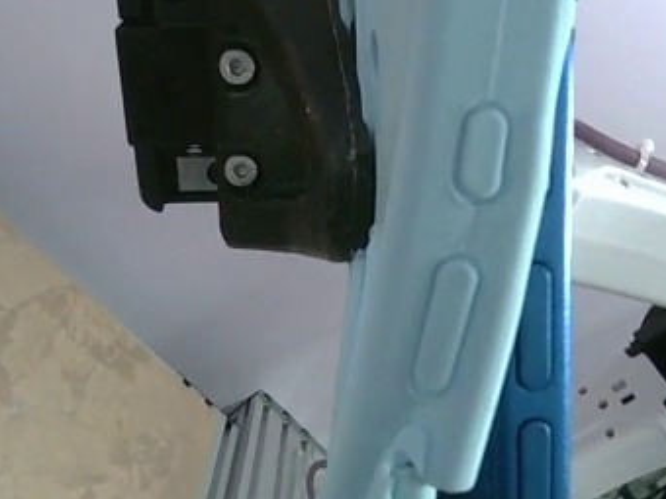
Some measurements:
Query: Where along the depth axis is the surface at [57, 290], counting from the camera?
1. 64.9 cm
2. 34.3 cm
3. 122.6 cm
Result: 1. 64.9 cm
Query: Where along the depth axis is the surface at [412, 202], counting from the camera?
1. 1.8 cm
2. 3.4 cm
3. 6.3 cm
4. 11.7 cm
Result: 3. 6.3 cm
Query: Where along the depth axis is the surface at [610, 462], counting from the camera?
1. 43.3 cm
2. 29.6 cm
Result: 1. 43.3 cm
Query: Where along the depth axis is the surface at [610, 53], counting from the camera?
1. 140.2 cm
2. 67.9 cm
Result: 2. 67.9 cm
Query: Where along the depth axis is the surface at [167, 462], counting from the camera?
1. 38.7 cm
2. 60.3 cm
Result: 2. 60.3 cm
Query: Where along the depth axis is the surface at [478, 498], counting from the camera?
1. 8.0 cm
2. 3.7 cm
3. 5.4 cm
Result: 1. 8.0 cm
